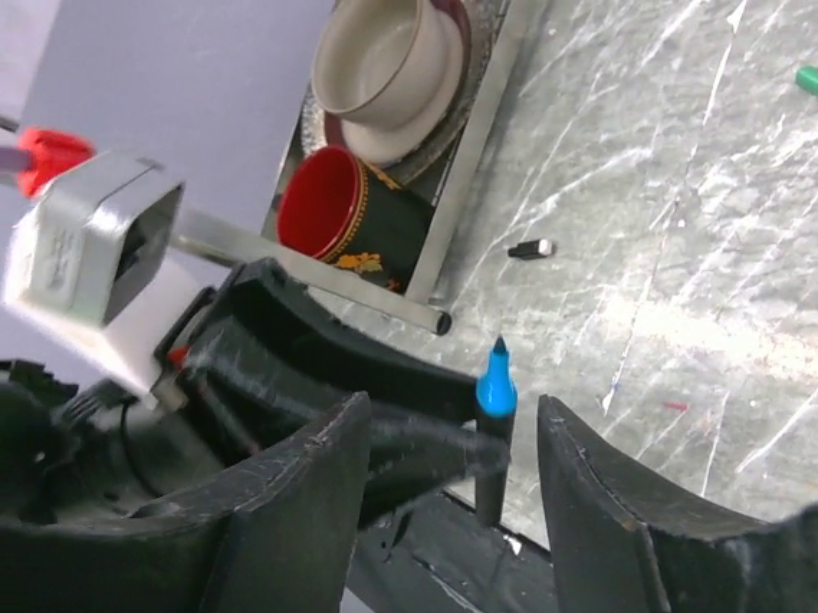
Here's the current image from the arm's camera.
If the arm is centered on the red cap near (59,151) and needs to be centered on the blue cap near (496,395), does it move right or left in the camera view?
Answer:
right
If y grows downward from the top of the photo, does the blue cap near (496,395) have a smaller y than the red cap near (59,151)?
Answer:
no
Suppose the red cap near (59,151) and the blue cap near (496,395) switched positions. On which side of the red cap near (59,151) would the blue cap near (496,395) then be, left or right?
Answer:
left
